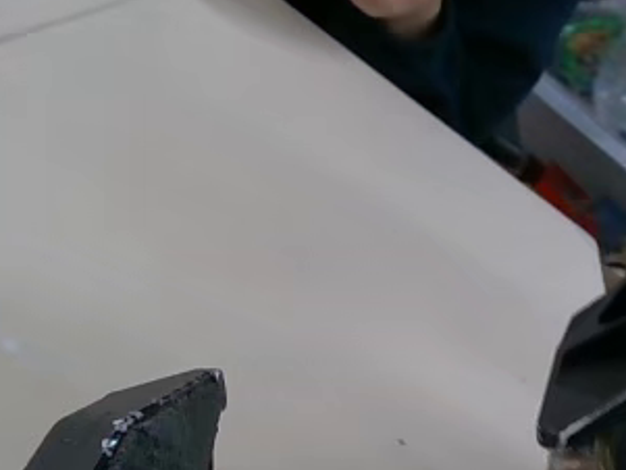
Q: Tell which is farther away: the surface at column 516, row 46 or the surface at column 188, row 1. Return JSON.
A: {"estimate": "surface at column 516, row 46"}
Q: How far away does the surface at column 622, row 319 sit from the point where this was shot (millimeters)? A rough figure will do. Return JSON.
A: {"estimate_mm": 130}
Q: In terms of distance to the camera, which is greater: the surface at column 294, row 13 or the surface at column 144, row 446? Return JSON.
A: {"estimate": "surface at column 294, row 13"}
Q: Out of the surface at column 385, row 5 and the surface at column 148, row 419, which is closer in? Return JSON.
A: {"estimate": "surface at column 148, row 419"}
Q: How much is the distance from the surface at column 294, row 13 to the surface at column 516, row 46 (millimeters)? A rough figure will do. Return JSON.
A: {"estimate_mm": 256}
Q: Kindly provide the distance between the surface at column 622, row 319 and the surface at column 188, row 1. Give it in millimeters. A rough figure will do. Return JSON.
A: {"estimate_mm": 510}
